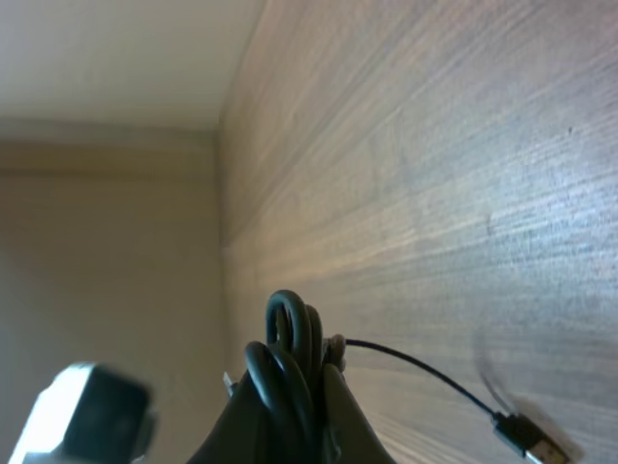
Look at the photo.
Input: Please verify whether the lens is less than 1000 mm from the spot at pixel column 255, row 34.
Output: Yes.
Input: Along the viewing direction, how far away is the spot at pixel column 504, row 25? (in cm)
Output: 21.5
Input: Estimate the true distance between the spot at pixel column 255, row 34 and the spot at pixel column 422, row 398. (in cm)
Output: 54.2
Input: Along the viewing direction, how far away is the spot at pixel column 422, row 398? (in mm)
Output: 286
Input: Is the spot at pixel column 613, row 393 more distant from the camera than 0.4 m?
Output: No.
